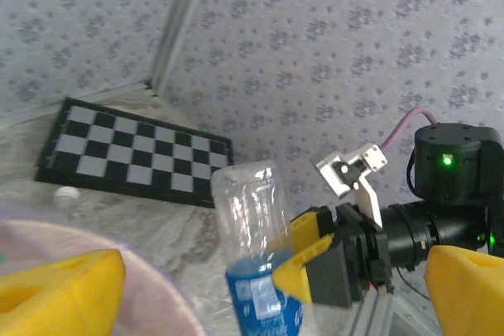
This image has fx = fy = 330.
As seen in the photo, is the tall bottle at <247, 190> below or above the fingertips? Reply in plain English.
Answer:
In the photo, the tall bottle at <247, 190> is above the fingertips.
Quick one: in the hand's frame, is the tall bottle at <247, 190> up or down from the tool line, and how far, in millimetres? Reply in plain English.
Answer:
The gripper's vertical error to the tall bottle at <247, 190>, expressed in its own frame, is 98 millimetres down.
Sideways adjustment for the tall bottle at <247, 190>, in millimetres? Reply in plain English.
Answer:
The left/right gap between the gripper fingers and the tall bottle at <247, 190> measures 24 millimetres to the left.
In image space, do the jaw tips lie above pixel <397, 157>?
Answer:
No.
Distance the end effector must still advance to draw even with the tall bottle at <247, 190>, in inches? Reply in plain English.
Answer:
Projected onto the approach axis, the distance from the fingertips to the tall bottle at <247, 190> comes to 7.3 inches.
